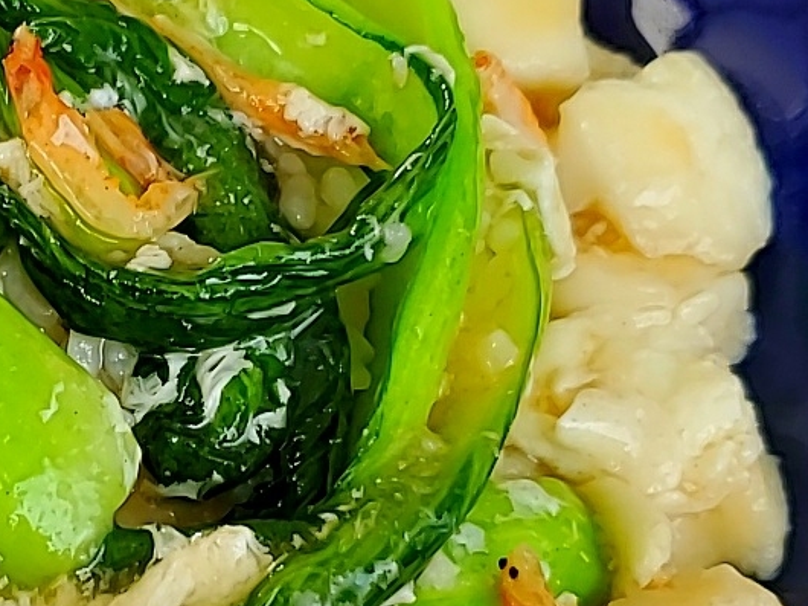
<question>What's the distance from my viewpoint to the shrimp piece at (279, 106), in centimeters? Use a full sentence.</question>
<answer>The camera is separated from the shrimp piece at (279, 106) by 38cm.</answer>
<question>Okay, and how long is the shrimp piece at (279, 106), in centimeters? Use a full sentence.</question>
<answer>Along its longest axis, the shrimp piece at (279, 106) measures 3cm.</answer>
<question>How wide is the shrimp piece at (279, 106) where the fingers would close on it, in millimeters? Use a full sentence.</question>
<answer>The shrimp piece at (279, 106) has a width of 8mm.</answer>
